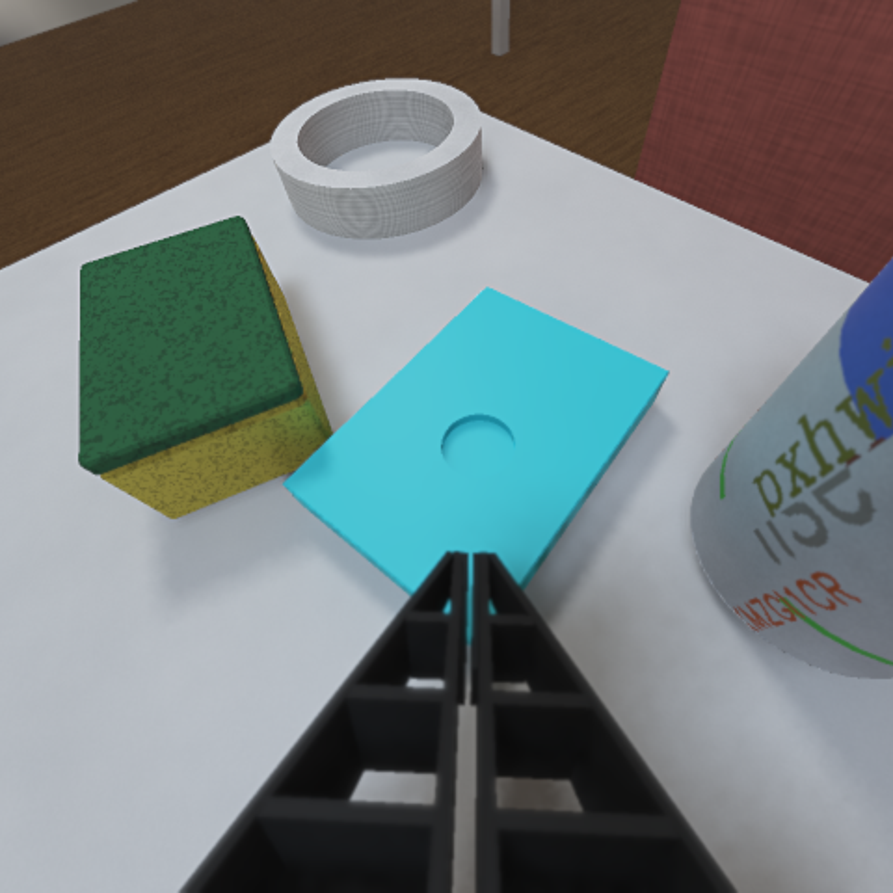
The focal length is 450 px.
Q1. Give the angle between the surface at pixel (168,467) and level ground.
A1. 89 deg.

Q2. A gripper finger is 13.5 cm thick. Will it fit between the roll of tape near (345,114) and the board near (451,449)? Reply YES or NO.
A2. NO.

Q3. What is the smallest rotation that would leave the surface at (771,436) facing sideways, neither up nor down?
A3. 0 deg.

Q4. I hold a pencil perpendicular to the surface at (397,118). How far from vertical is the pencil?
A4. 90 deg.

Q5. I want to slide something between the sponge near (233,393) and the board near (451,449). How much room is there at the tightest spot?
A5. 0.4 cm.

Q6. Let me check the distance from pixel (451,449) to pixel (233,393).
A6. 6.2 cm.

